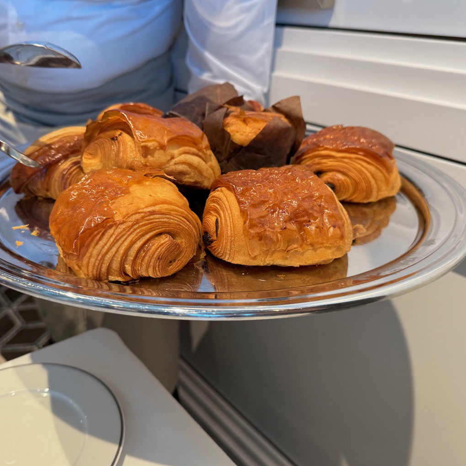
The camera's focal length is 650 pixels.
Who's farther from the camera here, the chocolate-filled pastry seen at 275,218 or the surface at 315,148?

I'd go with the surface at 315,148.

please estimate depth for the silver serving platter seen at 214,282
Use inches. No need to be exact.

That's 17 in.

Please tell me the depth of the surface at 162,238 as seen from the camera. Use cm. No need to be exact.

Somewhere near 44 cm.

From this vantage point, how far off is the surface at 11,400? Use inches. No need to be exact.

Looks like 22 in.

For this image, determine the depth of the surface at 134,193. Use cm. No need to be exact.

I'd say 46 cm.

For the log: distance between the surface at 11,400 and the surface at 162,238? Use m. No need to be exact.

0.22 m

